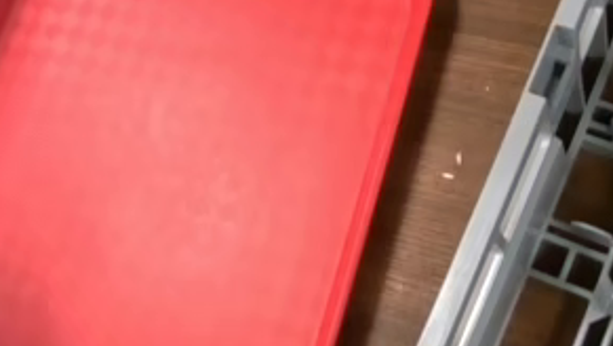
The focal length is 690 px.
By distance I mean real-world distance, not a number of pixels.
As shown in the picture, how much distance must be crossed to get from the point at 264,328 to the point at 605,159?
196 millimetres

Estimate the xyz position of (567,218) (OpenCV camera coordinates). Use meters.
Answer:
(0.129, 0.022, 0.320)

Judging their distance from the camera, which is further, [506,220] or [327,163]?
[327,163]

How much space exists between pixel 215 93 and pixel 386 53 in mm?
104

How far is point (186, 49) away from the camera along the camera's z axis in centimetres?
43.5

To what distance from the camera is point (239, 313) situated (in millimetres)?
375

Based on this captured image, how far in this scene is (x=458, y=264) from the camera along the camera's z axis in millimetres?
238

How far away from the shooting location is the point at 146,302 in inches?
15.66

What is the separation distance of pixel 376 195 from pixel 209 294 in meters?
0.107

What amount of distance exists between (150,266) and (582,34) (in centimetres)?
26.3

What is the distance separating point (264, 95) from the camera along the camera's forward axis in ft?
1.333

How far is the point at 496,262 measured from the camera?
26.9 centimetres

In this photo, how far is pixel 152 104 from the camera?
1.422ft

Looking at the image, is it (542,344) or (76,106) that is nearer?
(542,344)

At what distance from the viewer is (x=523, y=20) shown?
1.182 ft

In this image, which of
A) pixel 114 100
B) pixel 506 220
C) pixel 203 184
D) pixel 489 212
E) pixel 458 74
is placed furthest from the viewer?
pixel 114 100

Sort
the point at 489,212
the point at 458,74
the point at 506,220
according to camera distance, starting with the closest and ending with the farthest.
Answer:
the point at 489,212, the point at 506,220, the point at 458,74

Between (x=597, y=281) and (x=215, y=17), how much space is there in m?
0.271

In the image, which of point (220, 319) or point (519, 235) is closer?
point (519, 235)

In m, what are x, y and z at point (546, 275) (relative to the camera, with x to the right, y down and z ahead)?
(0.112, 0.048, 0.303)

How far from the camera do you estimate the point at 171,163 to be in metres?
0.417

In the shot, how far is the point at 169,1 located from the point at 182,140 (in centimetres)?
9.3

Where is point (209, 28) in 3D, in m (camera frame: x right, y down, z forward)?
(-0.055, -0.086, 0.434)
